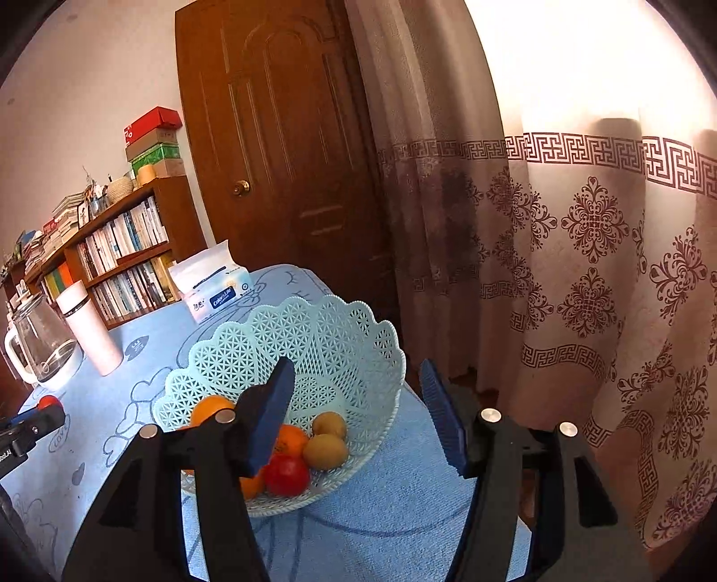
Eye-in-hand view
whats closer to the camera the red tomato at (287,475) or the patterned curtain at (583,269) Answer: red tomato
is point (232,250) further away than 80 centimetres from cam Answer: yes
